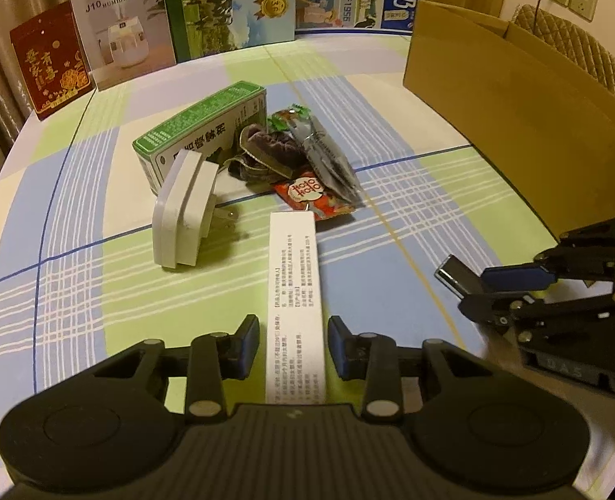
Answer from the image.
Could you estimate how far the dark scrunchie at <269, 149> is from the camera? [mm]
Looks like 213 mm.
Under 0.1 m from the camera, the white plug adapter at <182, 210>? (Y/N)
N
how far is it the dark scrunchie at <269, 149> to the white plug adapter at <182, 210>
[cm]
~8.6 cm
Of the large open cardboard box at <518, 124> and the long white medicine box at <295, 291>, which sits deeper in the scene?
That would be the large open cardboard box.
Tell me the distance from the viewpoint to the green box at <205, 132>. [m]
The camera is 0.209 m from the green box at <205, 132>.
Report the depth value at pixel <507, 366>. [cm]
16.7 cm from the camera.
